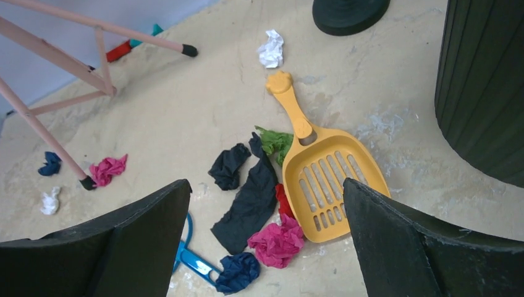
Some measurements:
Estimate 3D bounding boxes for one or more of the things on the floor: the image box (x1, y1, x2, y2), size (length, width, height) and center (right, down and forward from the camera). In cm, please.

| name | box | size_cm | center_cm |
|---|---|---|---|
| black cloth | [208, 143, 251, 191] | [6.6, 4.2, 1.8] | [-4.5, 2.4, 38.0] |
| white crumpled paper | [257, 30, 284, 68] | [6.0, 3.4, 2.4] | [1.7, -15.4, 41.5] |

